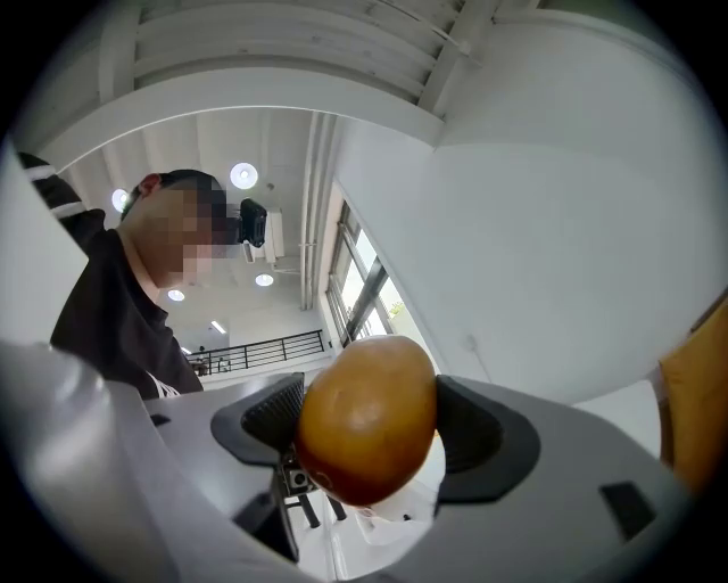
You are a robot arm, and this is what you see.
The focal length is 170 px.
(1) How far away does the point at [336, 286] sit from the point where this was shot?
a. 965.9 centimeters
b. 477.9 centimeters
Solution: b
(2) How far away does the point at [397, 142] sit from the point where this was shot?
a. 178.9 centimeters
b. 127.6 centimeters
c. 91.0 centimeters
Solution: b
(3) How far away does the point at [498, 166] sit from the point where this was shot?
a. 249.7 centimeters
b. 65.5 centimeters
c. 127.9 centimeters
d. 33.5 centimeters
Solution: b
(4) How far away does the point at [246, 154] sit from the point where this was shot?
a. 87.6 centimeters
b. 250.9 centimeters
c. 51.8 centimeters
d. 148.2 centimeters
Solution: b
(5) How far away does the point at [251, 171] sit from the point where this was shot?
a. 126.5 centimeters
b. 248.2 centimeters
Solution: b
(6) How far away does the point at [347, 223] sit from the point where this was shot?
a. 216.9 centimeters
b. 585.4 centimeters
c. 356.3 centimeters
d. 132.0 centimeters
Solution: c
